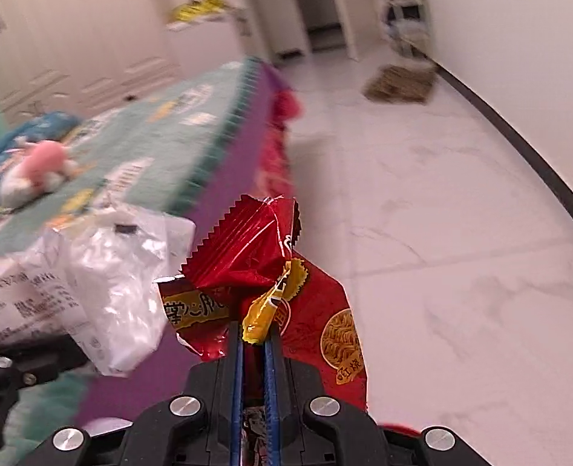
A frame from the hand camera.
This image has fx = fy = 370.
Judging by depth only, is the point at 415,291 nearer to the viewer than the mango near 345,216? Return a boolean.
I can't answer that: there isn't a mango in the photo.

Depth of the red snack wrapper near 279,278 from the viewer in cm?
12.8 cm

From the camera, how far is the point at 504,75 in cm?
127.7 cm

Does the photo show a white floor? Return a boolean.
True

